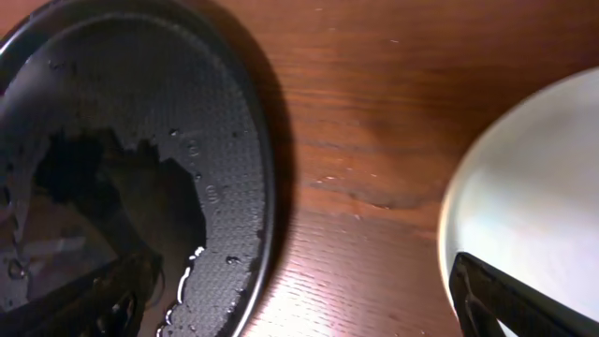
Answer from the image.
depth diff point x=203, y=276 - the plates at x=533, y=206 ... 6.4 cm.
camera-to-table at x=375, y=111 distance ... 20.9 cm.
farther one between point x=164, y=73 and point x=430, y=253 ... Point x=164, y=73.
point x=414, y=56 camera range ... 20.3 cm.
